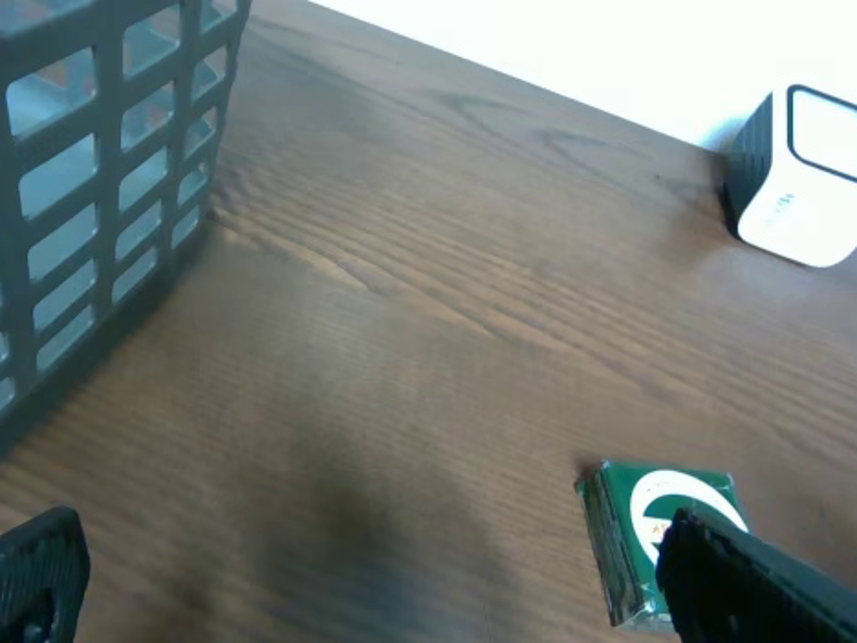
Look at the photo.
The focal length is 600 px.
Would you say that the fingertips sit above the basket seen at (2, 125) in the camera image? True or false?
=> False.
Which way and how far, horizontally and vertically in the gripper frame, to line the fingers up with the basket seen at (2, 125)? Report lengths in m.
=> To center the basket seen at (2, 125) on the tool axis, the gripper moves 0.074 metres left and 0.057 metres up.
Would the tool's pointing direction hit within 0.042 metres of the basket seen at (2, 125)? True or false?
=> false
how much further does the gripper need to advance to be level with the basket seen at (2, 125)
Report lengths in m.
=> 0.054 metres more.
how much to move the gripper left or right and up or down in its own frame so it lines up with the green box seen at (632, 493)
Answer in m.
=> To center the green box seen at (632, 493) on the tool axis, the gripper moves 0.109 metres right and 0.097 metres down.
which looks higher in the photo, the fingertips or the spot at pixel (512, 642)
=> In the photo, the fingertips appear higher than the spot at pixel (512, 642).
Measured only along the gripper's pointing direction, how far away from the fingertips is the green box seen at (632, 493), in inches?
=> The green box seen at (632, 493) is 4.8 inches ahead.
